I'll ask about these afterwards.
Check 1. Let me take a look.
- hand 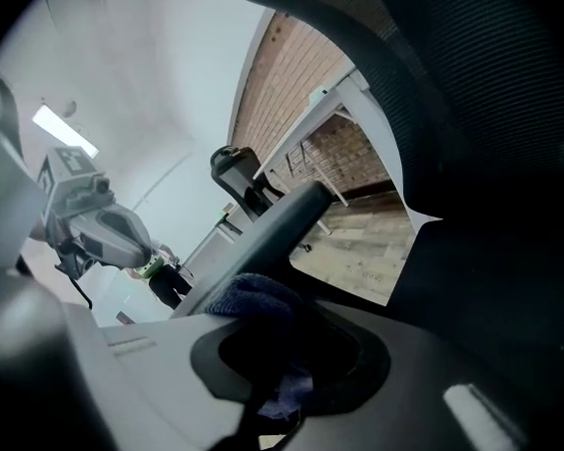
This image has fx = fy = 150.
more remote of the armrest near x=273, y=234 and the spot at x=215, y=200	The spot at x=215, y=200
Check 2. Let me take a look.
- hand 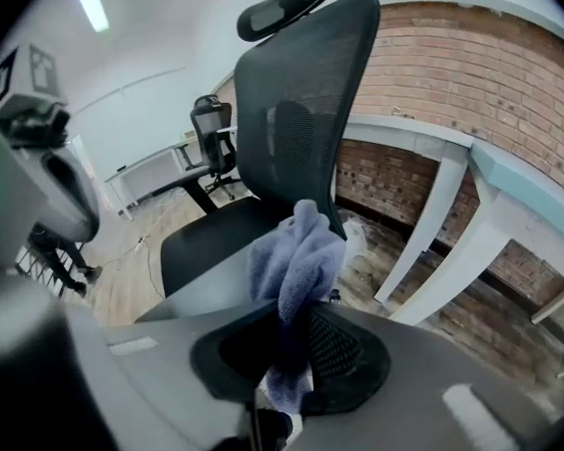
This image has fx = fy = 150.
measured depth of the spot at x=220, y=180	5.9 ft
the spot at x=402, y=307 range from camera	1.0 ft
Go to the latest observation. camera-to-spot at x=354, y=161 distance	3.2 ft
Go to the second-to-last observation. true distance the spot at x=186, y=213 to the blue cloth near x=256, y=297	10.1 ft
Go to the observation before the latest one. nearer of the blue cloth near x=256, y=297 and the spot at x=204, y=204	The blue cloth near x=256, y=297
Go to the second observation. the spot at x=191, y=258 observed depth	1.4 ft
